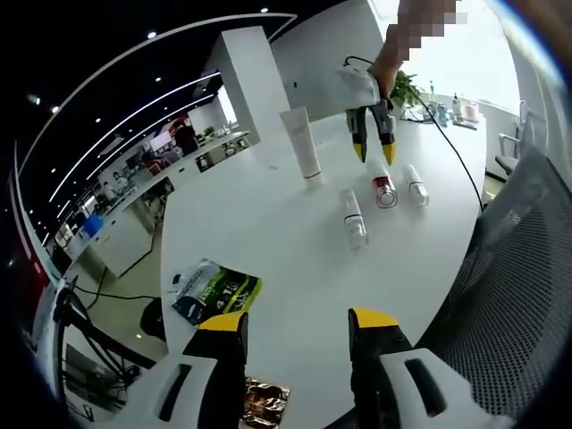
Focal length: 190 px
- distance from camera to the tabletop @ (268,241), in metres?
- I'd say 0.325 m.
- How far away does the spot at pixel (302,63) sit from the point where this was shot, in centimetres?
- It's roughly 249.5 cm from the lens.
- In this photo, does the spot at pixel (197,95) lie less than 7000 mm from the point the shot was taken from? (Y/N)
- Y
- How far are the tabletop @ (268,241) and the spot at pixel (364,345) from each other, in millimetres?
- 266 mm
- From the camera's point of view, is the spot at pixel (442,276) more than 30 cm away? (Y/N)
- N
